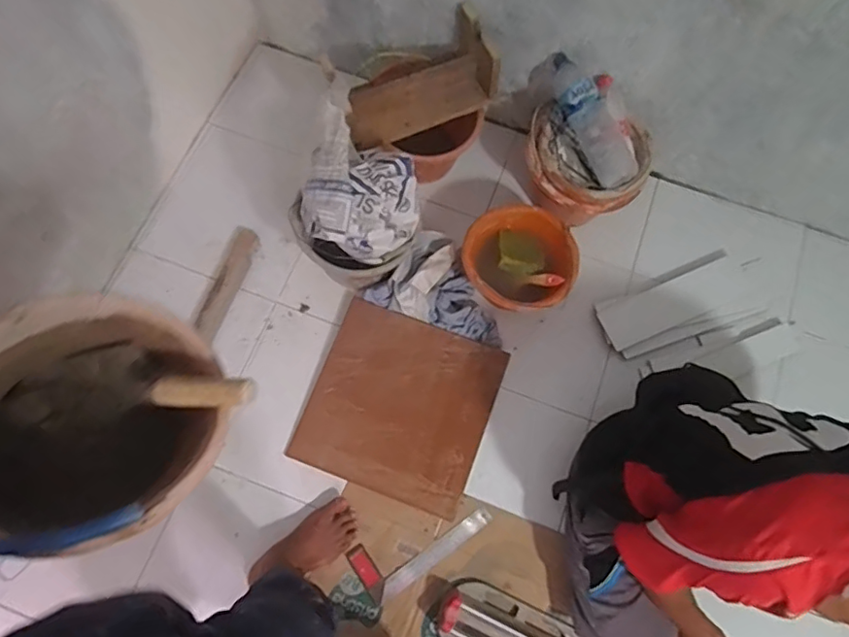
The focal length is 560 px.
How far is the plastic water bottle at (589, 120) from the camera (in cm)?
125.9
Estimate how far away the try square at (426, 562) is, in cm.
121.8
